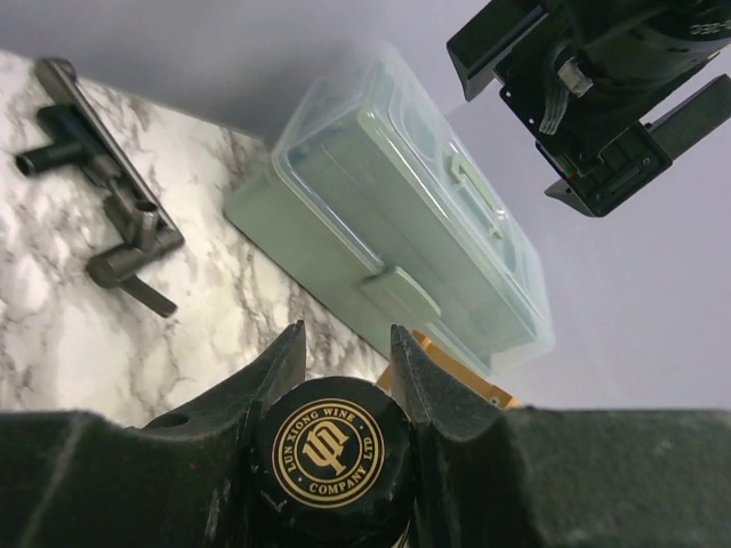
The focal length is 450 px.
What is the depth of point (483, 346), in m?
0.576
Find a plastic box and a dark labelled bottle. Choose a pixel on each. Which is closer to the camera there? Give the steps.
Plastic box: at (369, 204), depth ≈ 44.4 cm
Dark labelled bottle: at (331, 450), depth ≈ 7.9 cm
Depths: 7.9 < 44.4
Answer: dark labelled bottle
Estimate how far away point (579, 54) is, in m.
0.190
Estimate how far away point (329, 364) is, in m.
0.547
